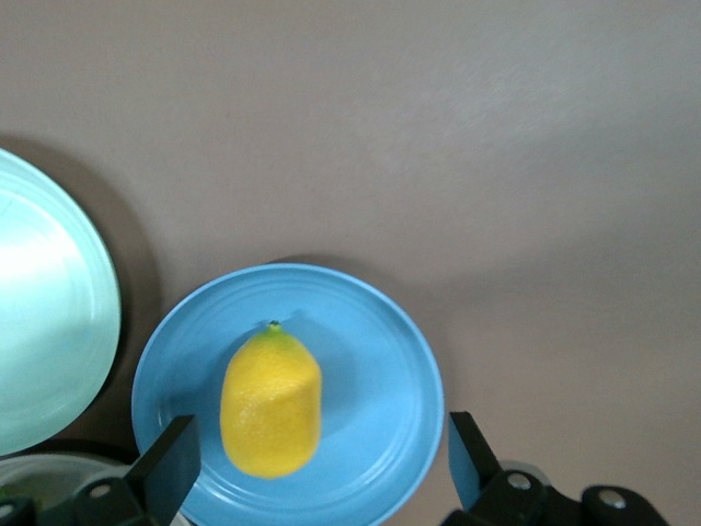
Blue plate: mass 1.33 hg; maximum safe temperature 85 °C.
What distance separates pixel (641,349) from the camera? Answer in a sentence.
In this image, the depth of pixel (641,349) is roughly 29.6 centimeters.
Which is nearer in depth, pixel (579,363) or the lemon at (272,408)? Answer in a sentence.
From the camera's viewpoint, the closer of pixel (579,363) and the lemon at (272,408) is the lemon at (272,408).
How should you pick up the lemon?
I should close my gripper gently around its middle and lift it slowly so it isn't squashed or dropped.
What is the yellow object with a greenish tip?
It looks like a lemon, possibly an artificial one.
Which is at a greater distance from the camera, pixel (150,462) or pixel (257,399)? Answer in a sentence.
Looking at pixel (150,462) and pixel (257,399), the one further back is pixel (257,399).
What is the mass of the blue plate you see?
1.33 hg
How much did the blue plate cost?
I can't tell the blue plate's price from what I see.
